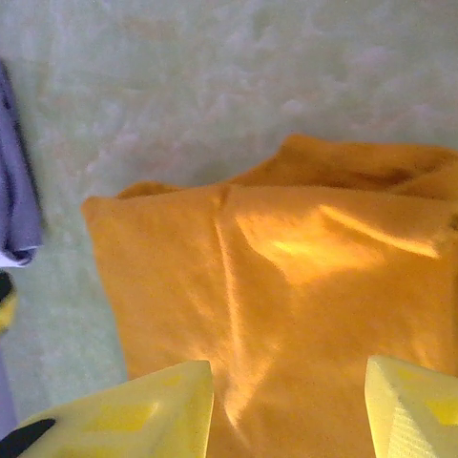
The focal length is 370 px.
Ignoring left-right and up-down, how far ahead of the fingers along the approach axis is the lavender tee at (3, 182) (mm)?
It's 264 millimeters.
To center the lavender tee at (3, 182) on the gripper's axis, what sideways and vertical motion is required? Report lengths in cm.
Shift 26.5 centimeters to the left and 3.3 centimeters down.
